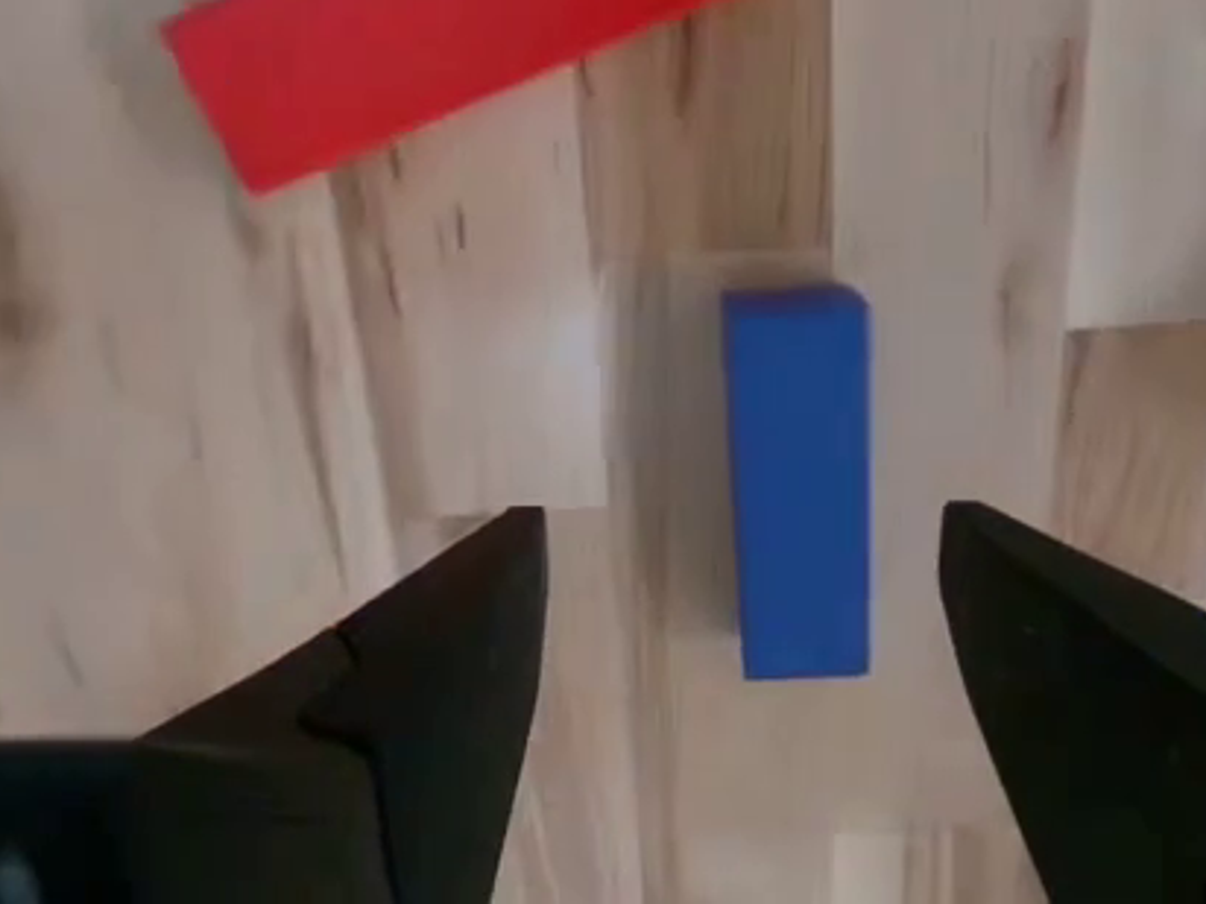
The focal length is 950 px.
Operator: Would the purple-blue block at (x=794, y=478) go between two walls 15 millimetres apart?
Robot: Nope.
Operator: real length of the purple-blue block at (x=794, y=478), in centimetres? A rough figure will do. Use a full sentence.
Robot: Measured end to end, the purple-blue block at (x=794, y=478) is approximately 8 centimetres.
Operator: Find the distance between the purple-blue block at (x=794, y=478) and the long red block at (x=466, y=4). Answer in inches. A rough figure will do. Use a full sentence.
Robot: The distance from the purple-blue block at (x=794, y=478) to the long red block at (x=466, y=4) is 4 inches.
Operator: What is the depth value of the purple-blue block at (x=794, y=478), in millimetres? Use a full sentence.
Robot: In camera coordinates, the purple-blue block at (x=794, y=478) has a depth of 172 millimetres.
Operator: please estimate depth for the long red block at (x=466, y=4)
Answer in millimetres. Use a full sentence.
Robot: The camera is separated from the long red block at (x=466, y=4) by 142 millimetres.
